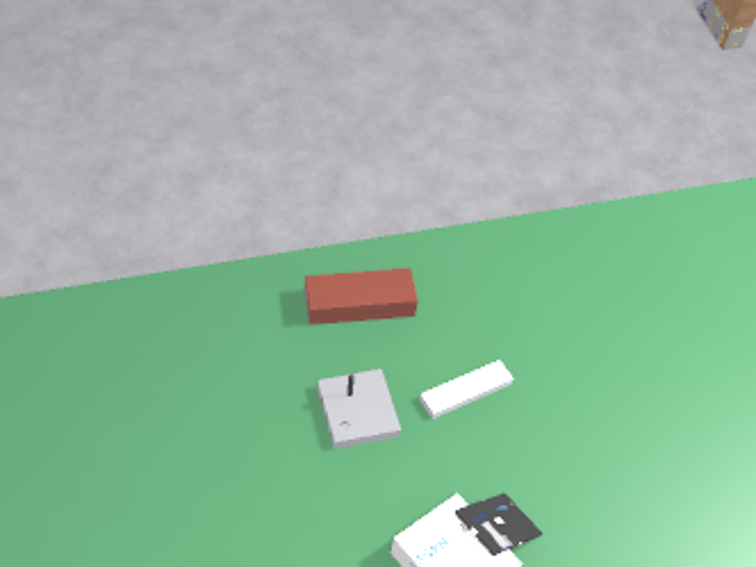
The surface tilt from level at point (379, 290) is 1°.
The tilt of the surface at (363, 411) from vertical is 90°.
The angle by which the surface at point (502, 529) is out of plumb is 55°.
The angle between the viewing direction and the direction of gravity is 38°.
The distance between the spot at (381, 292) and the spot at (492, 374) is 13.5 cm.
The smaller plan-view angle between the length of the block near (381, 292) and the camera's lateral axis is 9°.
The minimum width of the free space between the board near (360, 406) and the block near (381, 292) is 6.6 cm.
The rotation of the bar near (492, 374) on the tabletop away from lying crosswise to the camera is 29°.
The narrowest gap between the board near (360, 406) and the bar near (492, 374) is 2.9 cm.
